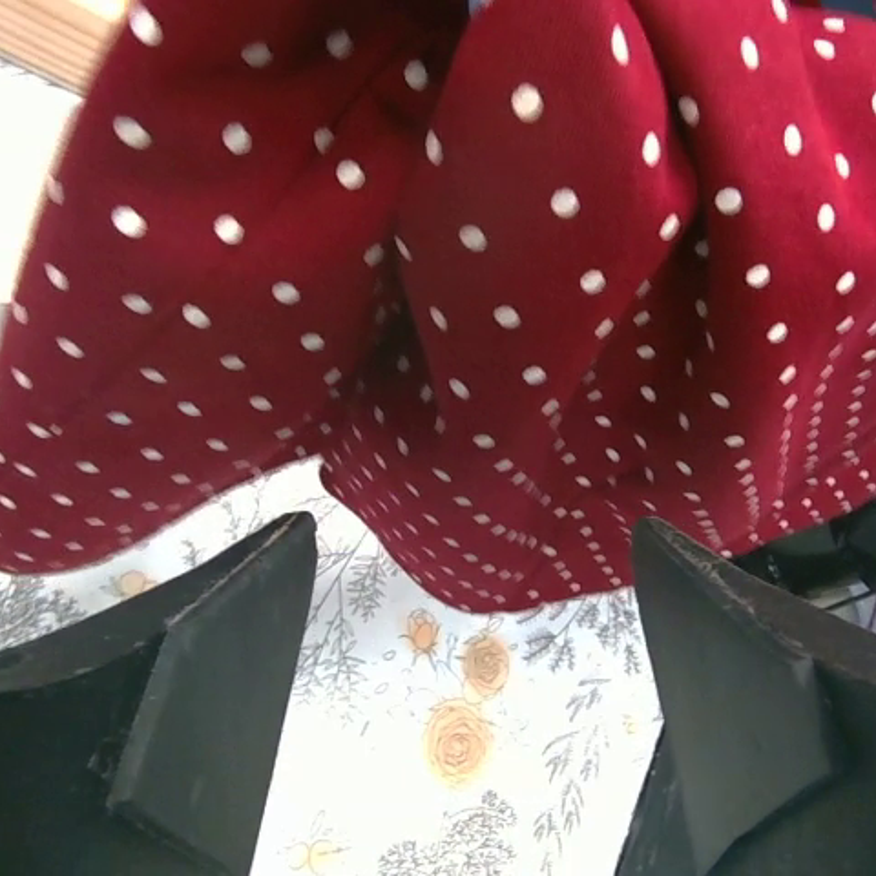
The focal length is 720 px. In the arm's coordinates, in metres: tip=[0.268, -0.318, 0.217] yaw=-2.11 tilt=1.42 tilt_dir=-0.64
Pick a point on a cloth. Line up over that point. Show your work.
Cloth: at (572, 269)
Where the gripper would land: (221, 685)
Error right in the image ≈ -0.025 m (as if seen from straight overhead; perspective puts the point's pixel right of the landing spot)
Error up in the image ≈ 0.008 m
Image right, in the arm's axes = (cos(yaw), sin(yaw)) = (cos(-2.11), sin(-2.11)) = (-0.513, -0.858)
Image up, in the arm's axes = (-sin(yaw), cos(yaw)) = (0.858, -0.513)
Move = error right · image right + error up · image up = -0.025 · (-0.513, -0.858) + 0.008 · (0.858, -0.513) = (0.020, 0.017) m
Goal = tip + move = (0.268, -0.318) + (0.020, 0.017) = (0.288, -0.301) m
Length of the move = √(0.020² + 0.017²) = 0.026 m
Lined up before the move (within 0.02 m)? 0.026 ≥ 0.02, so no
